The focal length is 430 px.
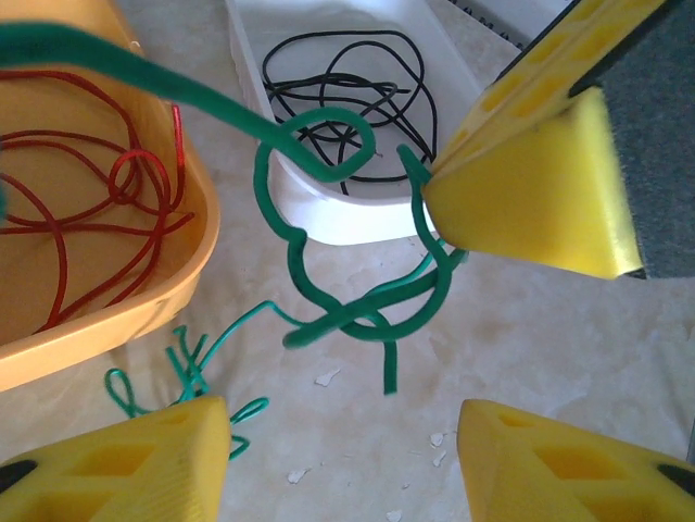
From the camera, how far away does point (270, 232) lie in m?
0.28

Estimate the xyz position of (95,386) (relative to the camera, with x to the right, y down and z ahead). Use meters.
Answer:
(-0.122, 0.061, 0.211)

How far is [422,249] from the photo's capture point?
0.30 metres

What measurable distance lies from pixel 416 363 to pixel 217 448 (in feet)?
0.63

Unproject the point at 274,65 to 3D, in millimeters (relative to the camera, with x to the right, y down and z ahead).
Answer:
(-55, -165, 354)

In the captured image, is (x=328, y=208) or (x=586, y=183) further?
(x=328, y=208)

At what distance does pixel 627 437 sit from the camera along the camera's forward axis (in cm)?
27.3

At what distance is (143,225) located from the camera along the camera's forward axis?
256mm

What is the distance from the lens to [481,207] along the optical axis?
0.08 metres

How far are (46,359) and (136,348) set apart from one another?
5.2cm

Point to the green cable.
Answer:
(141, 72)

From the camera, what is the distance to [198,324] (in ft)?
0.79

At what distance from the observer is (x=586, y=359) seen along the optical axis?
0.29 metres

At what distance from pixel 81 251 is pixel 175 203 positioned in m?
0.06

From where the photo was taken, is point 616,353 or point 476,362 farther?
point 616,353

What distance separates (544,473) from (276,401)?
185 millimetres

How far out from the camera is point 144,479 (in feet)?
0.20

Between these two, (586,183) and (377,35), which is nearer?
(586,183)
